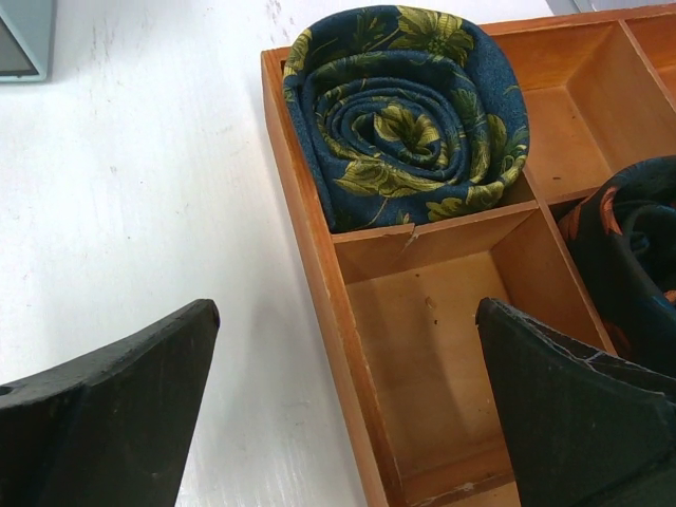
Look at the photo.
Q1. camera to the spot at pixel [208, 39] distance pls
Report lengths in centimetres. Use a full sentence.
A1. The distance from the camera to the spot at pixel [208, 39] is 24.2 centimetres.

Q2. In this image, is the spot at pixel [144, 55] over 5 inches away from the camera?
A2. yes

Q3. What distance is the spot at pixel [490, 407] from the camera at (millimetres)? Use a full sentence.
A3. The spot at pixel [490, 407] sits 184 millimetres from the camera.

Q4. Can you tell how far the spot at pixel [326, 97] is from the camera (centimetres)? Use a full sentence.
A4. In camera coordinates, the spot at pixel [326, 97] has a depth of 18.1 centimetres.

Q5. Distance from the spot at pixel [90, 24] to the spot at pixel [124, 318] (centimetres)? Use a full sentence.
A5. The Euclidean distance from the spot at pixel [124, 318] to the spot at pixel [90, 24] measures 15.8 centimetres.

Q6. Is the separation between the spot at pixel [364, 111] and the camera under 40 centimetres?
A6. yes

